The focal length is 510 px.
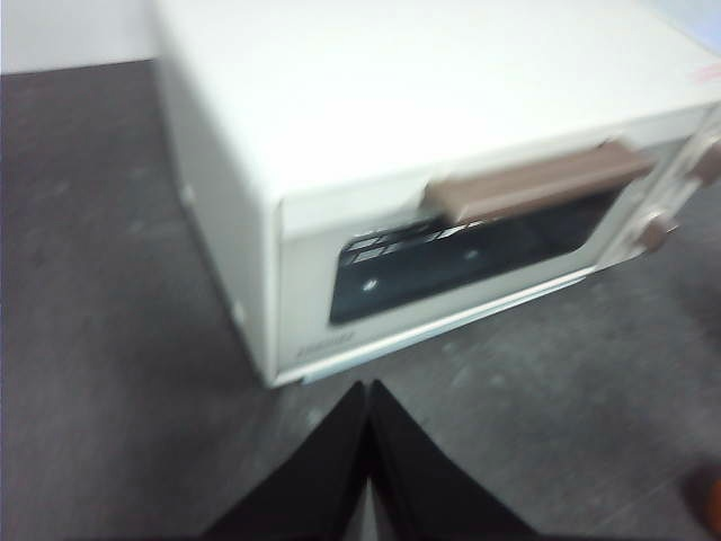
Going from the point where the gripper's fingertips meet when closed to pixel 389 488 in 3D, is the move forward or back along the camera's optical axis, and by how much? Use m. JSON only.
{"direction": "back", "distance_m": 0.041}

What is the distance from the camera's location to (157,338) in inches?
14.97

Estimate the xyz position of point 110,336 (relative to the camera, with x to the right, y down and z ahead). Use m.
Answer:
(-0.189, 0.048, 0.376)

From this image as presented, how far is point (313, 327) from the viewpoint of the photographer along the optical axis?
1.023ft

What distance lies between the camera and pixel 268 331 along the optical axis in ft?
0.959

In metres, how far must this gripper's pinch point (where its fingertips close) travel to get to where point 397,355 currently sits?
0.283

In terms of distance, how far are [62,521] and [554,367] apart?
1.169 ft

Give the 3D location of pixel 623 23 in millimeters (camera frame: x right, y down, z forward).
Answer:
(180, -176, 364)

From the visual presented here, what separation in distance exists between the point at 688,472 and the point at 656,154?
231mm

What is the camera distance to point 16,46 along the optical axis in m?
0.542

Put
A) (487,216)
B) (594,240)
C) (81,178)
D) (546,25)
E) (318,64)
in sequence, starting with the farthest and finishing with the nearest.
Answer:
(81,178) → (594,240) → (546,25) → (318,64) → (487,216)

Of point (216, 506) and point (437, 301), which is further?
point (437, 301)

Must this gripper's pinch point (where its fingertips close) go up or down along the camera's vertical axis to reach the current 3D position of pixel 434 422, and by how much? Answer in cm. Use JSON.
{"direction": "down", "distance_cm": 7.9}

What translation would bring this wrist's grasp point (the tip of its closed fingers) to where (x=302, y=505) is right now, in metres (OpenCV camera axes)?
(-0.010, 0.004, -0.050)

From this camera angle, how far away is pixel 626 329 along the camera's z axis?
45.6cm

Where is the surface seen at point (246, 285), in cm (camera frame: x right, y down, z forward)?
(-7.0, 0.8, 29.1)

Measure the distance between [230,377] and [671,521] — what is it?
32.1 centimetres

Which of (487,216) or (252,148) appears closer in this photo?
(252,148)

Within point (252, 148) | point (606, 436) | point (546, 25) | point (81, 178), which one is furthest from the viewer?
point (81, 178)

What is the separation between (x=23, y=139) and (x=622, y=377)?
0.587 metres

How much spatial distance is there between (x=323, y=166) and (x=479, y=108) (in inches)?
3.84

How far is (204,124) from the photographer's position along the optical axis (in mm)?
250

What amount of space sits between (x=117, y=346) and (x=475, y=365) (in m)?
0.270

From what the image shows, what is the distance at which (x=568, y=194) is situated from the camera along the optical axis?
261 mm

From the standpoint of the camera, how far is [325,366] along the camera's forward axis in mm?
355

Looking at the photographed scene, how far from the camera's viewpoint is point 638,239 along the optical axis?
43.0 cm

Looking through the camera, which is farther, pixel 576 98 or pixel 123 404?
pixel 123 404
